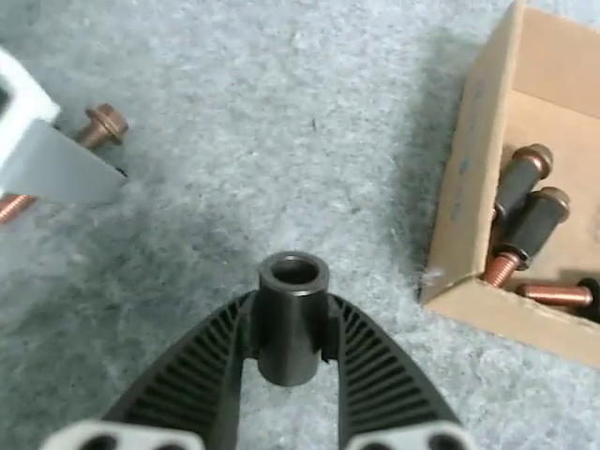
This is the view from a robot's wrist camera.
Measure point 229,181 to point 335,314, straight line.
[1] 10.5 centimetres
[2] 15.5 centimetres
=> 1
Can you tell if point 537,223 is more than 9 centimetres away from the camera?
[1] Yes
[2] No
=> 1
What's the distance from my viewpoint to point 229,181?
[1] 40.8 centimetres
[2] 167.3 centimetres
[3] 82.7 centimetres
[4] 20.2 centimetres
=> 4
What distance separates point 62,281 from point 496,91?
[1] 9.9 centimetres
[2] 19.9 centimetres
[3] 4.9 centimetres
=> 2
